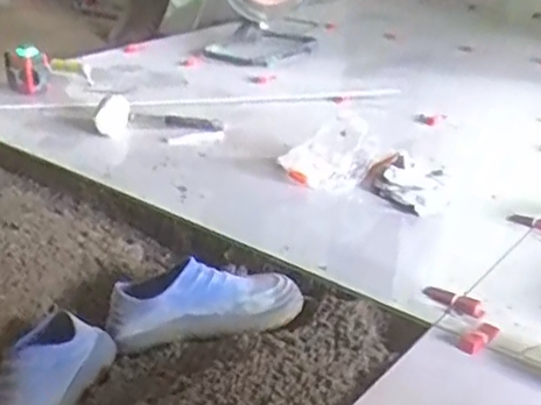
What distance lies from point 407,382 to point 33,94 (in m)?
1.276

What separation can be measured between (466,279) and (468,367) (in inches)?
22.05

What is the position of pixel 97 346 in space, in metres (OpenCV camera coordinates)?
(-0.215, 0.179, 0.851)

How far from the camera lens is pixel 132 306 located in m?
0.916

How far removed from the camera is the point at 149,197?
5.082 ft

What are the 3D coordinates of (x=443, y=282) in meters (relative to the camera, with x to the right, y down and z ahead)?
(0.349, 0.161, 1.407)

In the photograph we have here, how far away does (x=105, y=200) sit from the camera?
1.296m

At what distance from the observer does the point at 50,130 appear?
162.1cm

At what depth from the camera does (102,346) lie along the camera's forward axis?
2.839ft

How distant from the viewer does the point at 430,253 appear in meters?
1.351

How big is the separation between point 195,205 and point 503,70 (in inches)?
30.61

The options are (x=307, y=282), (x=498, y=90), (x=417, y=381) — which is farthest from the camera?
(x=498, y=90)

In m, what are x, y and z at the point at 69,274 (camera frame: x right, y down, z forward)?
(-0.295, 0.105, 1.000)

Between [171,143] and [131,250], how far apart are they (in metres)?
0.425

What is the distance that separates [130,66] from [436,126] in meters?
0.803

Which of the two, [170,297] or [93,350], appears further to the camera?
[170,297]

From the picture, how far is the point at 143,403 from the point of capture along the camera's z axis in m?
0.802

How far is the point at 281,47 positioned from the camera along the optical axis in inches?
82.13

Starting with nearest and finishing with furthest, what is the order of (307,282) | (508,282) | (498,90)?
(307,282) < (508,282) < (498,90)

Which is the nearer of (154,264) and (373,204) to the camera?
(154,264)

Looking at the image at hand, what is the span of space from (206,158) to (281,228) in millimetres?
216

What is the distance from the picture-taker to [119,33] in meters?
2.474
